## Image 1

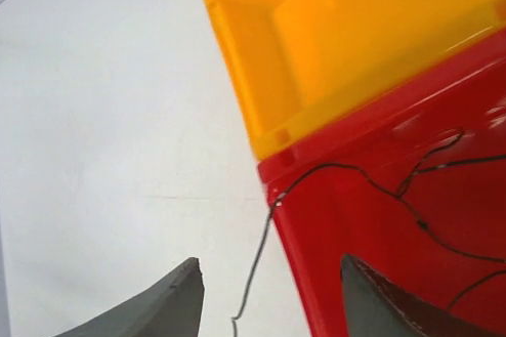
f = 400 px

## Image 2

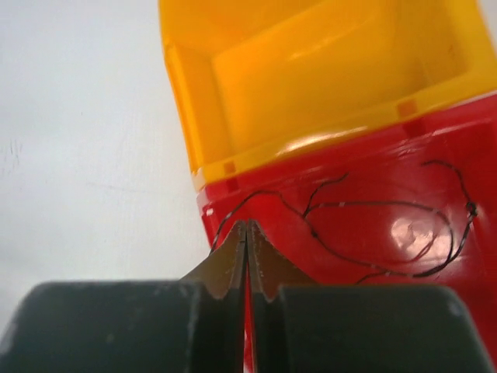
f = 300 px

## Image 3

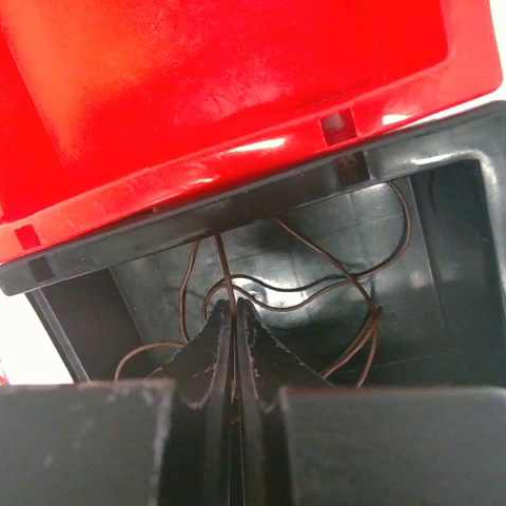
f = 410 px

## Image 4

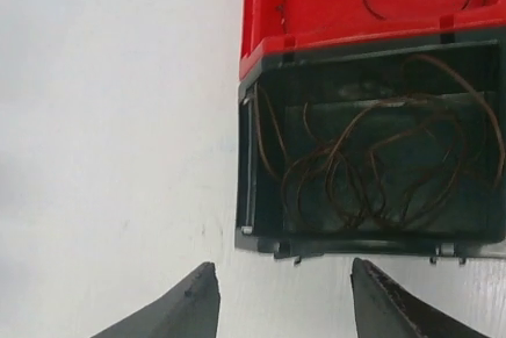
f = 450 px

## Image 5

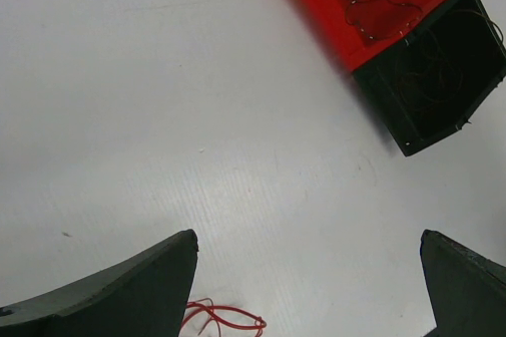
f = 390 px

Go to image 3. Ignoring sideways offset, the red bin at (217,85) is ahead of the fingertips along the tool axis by 7.6 cm.
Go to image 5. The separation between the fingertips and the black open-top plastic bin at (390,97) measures 33.0 cm.
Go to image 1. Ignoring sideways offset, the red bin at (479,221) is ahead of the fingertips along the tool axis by 3.9 cm.
